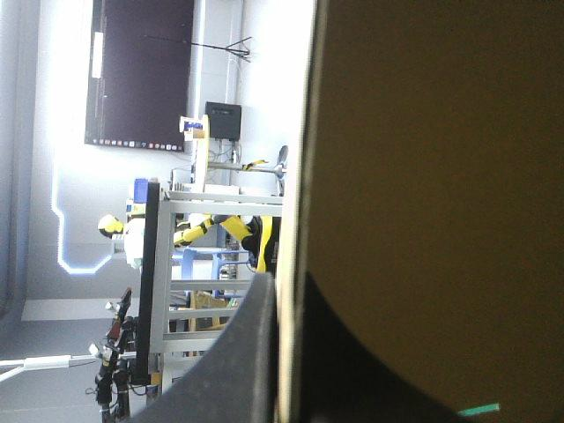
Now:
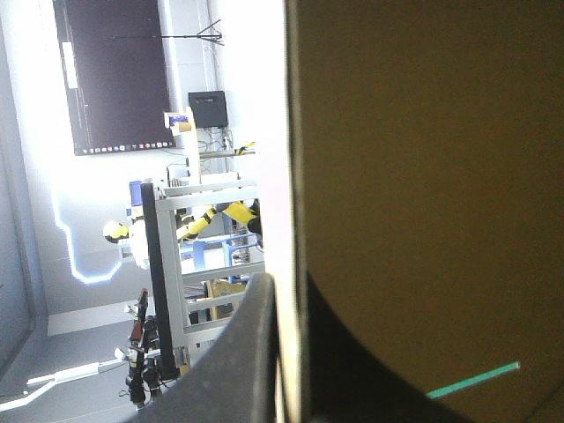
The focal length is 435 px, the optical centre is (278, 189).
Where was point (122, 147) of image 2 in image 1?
[131, 143]
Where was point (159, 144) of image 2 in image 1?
[168, 147]
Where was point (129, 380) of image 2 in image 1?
[99, 378]
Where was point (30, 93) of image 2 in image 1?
[52, 76]
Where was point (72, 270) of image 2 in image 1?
[58, 259]
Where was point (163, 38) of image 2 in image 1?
[192, 45]
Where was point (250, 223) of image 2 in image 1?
[245, 240]
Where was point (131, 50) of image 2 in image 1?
[159, 52]
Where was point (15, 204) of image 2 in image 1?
[16, 182]
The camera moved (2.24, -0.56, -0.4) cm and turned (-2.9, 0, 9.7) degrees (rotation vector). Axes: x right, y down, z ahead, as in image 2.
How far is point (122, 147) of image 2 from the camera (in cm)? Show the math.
In image 1: (131, 143)
Lens distortion: small
Without the rotation = (131, 143) rotated by (2.9, 0, -9.7) degrees = (123, 146)
Disparity in x = 123 - 122 = 1 px, too small to triangulate
Depth ~ 649.1 cm
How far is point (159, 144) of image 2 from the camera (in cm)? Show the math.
In image 1: (168, 147)
Lens distortion: small
Without the rotation = (168, 147) rotated by (2.9, 0, -9.7) degrees = (160, 144)
Disparity in x = 160 - 159 = 1 px, too small to triangulate
Depth ~ 659.5 cm
